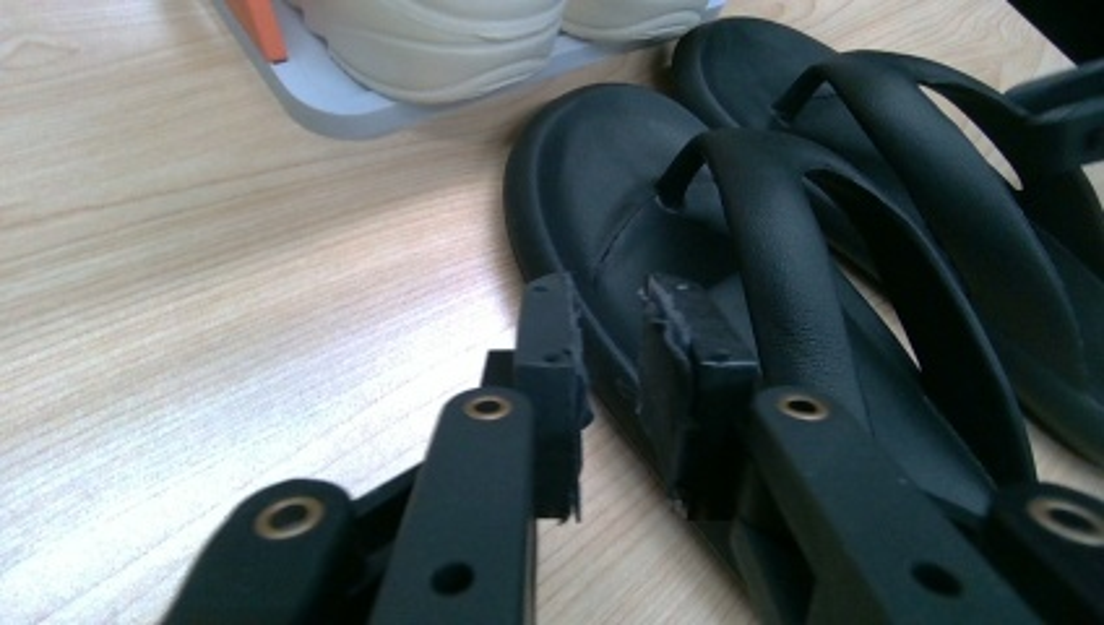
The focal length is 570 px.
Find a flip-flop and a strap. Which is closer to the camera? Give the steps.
Flip-flop: pixel (592, 227), depth ≈ 19.4 cm
Strap: pixel (764, 162), depth ≈ 17.3 cm
Depths: 17.3 < 19.4
Answer: strap
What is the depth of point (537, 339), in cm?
8.5
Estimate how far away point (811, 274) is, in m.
0.157
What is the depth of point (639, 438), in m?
0.174
